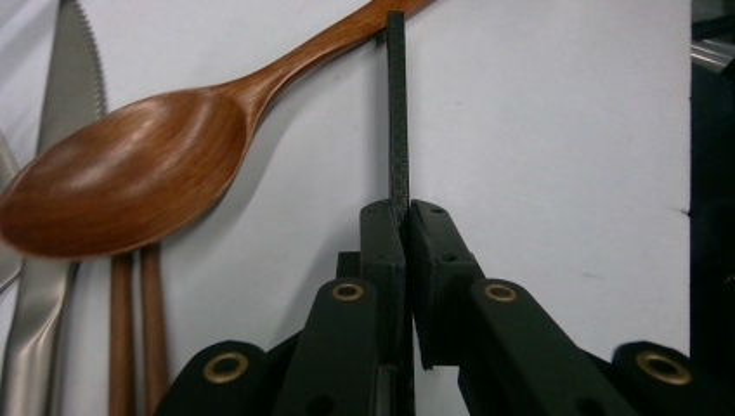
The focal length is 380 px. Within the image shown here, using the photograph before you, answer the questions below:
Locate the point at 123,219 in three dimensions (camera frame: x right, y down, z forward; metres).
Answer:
(-0.063, 0.003, 0.096)

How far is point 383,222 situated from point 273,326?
0.045m

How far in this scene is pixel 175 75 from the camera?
132 mm

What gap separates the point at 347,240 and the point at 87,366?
76 millimetres

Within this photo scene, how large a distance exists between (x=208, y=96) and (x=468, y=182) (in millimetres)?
86

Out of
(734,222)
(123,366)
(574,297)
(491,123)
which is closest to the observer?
(123,366)

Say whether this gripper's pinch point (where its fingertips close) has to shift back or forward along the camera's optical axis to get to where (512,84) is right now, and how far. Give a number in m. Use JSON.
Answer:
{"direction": "forward", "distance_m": 0.029}

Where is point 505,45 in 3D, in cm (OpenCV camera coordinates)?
(5.5, -6.5, 15.0)

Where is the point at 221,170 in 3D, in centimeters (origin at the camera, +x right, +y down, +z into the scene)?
(-4.1, -1.1, 10.6)

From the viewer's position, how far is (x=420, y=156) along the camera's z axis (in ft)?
0.421

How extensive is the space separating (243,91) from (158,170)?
3.6cm

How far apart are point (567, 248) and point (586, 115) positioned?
0.055 m

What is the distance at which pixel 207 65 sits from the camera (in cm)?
13.4

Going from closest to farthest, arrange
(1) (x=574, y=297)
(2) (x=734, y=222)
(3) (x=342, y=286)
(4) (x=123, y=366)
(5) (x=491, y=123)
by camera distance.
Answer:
(3) (x=342, y=286)
(4) (x=123, y=366)
(1) (x=574, y=297)
(5) (x=491, y=123)
(2) (x=734, y=222)

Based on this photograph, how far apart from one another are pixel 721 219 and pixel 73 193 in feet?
0.888

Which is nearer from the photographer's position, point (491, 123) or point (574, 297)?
point (574, 297)

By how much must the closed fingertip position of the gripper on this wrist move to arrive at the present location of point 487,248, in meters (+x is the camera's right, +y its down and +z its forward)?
(0.028, 0.005, 0.005)

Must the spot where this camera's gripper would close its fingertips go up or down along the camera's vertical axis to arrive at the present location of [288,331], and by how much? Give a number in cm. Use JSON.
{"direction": "down", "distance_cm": 2.7}

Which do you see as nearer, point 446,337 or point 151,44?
point 446,337

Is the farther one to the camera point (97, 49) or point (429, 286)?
point (97, 49)

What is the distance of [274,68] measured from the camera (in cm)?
12.3

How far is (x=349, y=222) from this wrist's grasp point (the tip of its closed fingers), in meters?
0.016

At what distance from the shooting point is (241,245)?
112 millimetres

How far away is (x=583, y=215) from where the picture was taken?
125 millimetres

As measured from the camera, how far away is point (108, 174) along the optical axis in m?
0.098

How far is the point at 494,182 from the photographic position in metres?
0.127

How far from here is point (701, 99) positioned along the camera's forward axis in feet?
0.741
